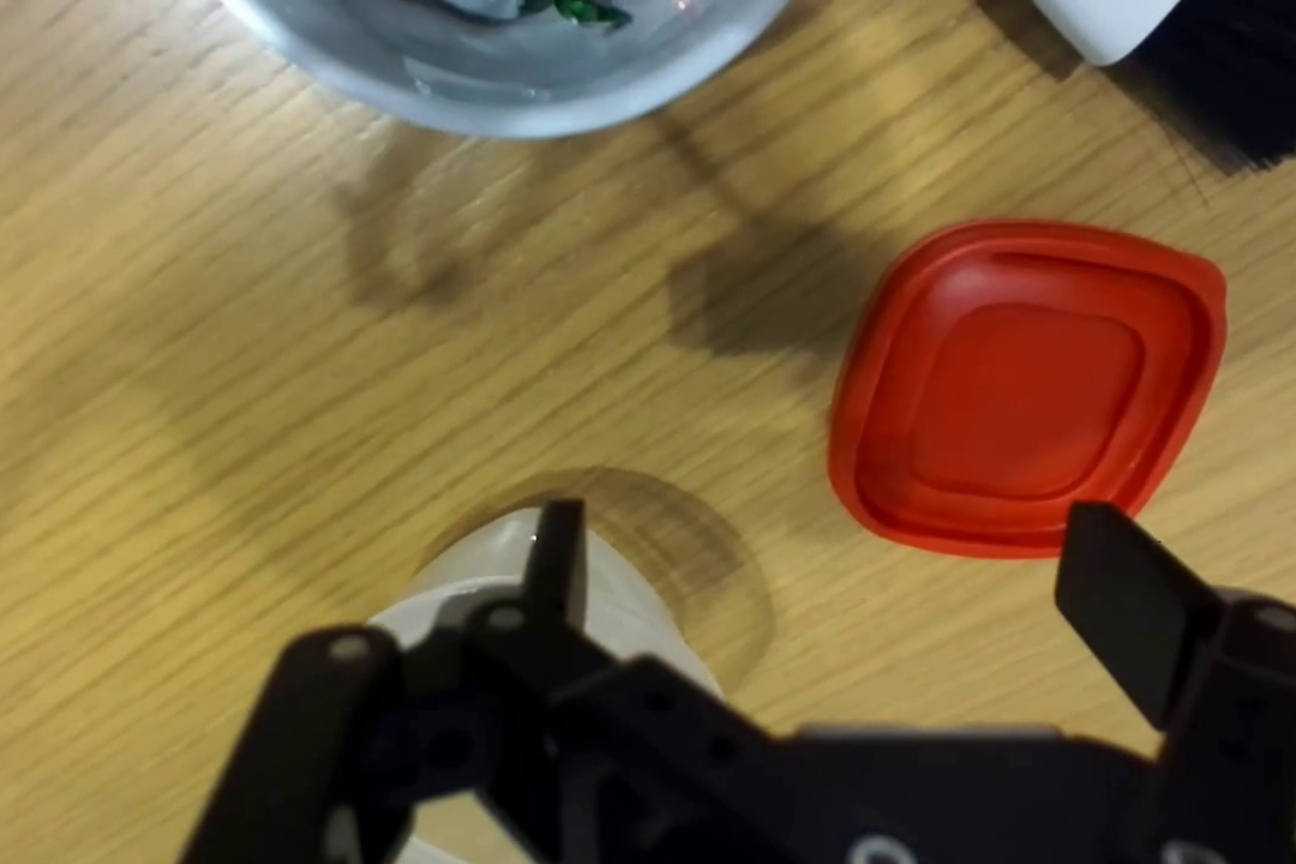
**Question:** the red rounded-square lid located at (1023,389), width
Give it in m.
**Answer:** around 0.115 m

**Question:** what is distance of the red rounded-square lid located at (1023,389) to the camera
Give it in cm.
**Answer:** around 28.1 cm

